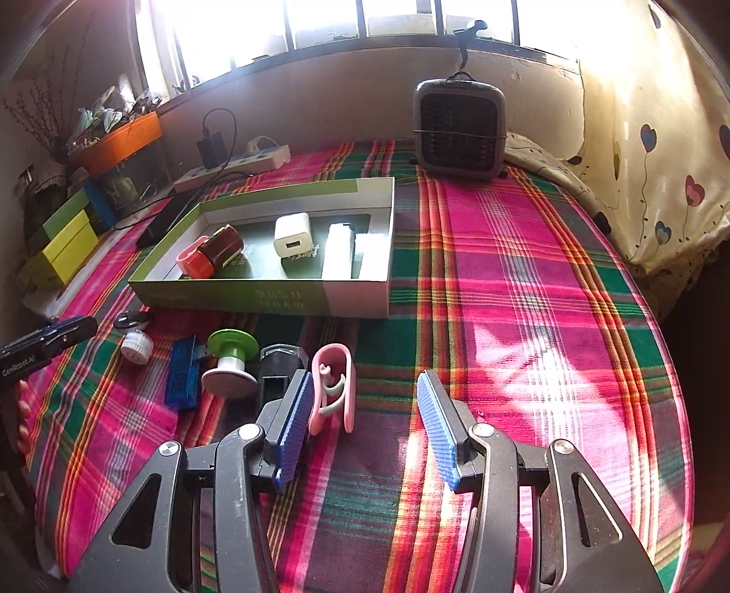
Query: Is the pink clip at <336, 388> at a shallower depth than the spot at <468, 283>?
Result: yes
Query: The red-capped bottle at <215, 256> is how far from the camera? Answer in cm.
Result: ~21.6 cm
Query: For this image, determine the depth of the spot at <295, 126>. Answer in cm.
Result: ~47.4 cm
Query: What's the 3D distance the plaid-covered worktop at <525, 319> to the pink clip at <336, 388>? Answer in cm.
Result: ~13.3 cm
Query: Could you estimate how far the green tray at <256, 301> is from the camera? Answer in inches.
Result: ~7.4 in
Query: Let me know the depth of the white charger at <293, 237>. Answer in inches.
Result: ~9.1 in
